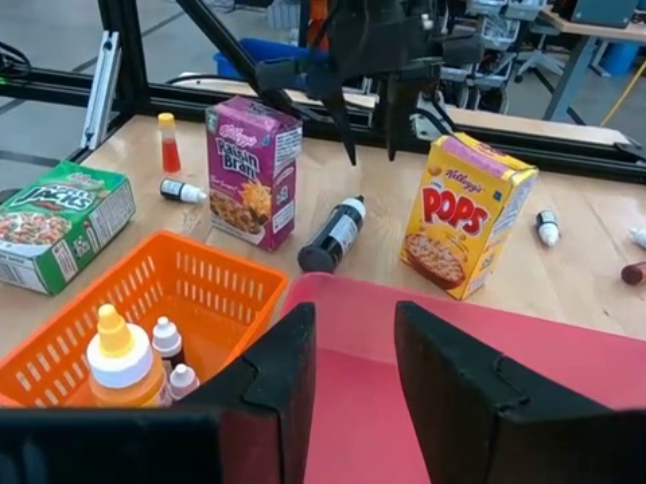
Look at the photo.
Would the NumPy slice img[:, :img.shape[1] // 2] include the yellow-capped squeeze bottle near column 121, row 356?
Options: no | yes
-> yes
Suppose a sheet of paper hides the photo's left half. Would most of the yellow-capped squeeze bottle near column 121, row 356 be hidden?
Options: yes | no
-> yes
